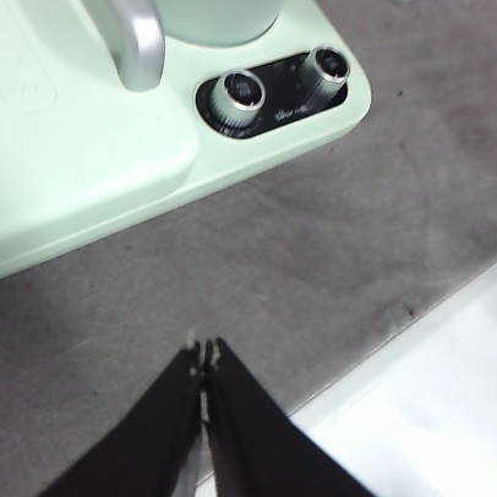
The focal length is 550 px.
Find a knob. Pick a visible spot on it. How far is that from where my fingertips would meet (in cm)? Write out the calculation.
Where the fingertips would meet: at (209, 358), depth ≈ 12.3 cm
Knob: at (238, 96), depth ≈ 35.3 cm
Ahead = object depth - fingertip depth = 35.3 - 12.3 = 23.0 cm
Right of the fingertips ≈ 2.0 cm
Down from the fingertips ≈ -11.1 cm
Distance = sqrt(ahead^2 + right^2 + down^2) = sqrt(23.0^2 + 2.0^2 + (-11.1)^2) = 25.6 cm
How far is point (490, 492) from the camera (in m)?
0.377
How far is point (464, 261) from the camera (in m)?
0.467
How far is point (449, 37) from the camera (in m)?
0.602
